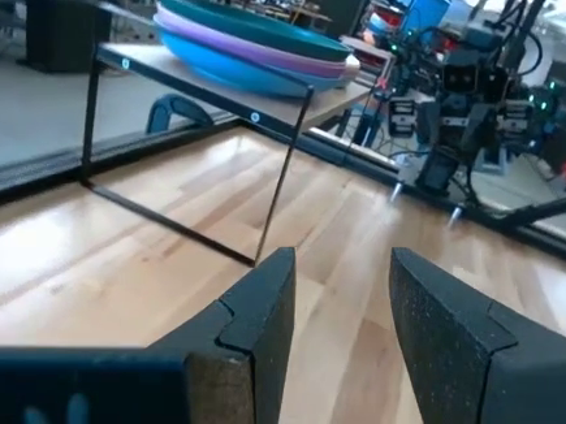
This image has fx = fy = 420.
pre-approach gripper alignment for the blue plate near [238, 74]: Left: 7.2 cm and up: 2.8 cm.
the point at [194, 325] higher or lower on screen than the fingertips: Lower.
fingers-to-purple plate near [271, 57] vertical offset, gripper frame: Up: 4.2 cm.
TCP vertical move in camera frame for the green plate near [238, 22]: Up.
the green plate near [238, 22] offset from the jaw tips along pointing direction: 27.0 cm.
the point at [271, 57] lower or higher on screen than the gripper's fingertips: Higher.
